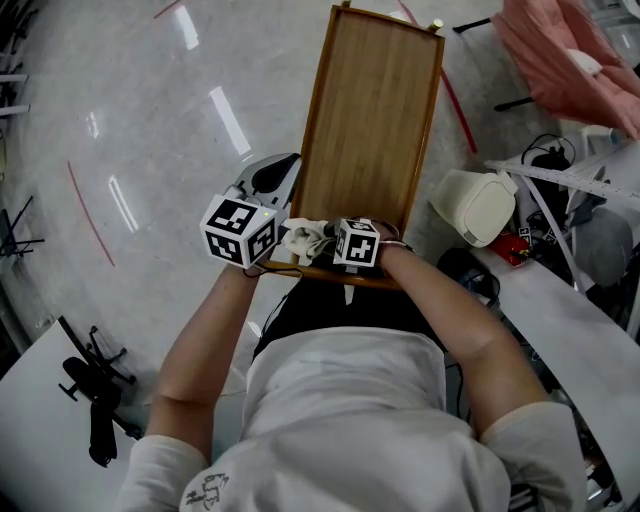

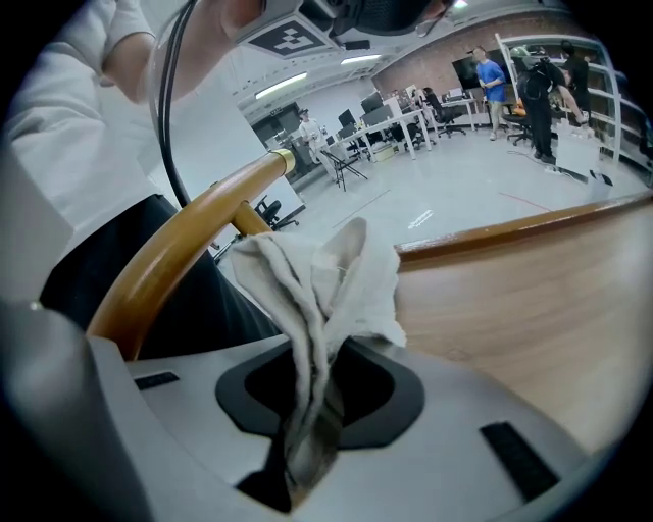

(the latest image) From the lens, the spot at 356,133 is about 2.7 metres away.
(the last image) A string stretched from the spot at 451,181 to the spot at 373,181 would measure 1.2 metres.
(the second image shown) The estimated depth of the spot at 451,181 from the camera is 1.3 metres.
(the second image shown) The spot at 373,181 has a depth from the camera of 2.3 metres.
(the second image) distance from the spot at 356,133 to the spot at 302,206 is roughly 2.0 metres
